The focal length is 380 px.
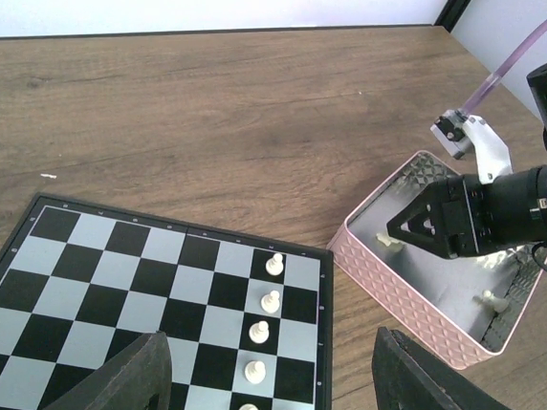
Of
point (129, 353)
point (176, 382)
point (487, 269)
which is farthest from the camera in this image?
point (487, 269)

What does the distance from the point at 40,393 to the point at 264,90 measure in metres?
0.42

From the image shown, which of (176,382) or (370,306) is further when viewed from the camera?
(370,306)

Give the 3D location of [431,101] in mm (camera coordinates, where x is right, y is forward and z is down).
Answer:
(248, 590, -161)

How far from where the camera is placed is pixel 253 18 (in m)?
0.63

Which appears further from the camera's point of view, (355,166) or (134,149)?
(355,166)

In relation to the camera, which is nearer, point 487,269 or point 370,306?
point 370,306

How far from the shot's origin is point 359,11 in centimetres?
70.6

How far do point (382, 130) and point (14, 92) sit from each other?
0.46m

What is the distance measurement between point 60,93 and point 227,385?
38.2 cm

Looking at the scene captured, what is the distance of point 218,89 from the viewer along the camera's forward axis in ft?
1.65

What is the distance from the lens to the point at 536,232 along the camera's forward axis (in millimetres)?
274

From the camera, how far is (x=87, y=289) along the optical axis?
0.971 feet

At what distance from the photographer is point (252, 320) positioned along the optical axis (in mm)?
309

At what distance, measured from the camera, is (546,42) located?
645 millimetres

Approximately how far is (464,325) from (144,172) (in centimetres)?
35.9

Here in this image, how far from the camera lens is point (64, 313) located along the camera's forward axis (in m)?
0.28

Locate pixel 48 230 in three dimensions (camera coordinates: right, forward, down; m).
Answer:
(-0.194, 0.318, 0.022)

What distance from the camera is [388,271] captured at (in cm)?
32.5

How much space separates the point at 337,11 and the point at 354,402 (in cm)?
64.1

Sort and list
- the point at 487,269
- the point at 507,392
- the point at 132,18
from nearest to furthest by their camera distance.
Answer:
the point at 507,392, the point at 487,269, the point at 132,18

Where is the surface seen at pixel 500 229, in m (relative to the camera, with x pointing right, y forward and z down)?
(0.178, 0.291, 0.020)

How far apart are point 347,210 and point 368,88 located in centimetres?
24.7
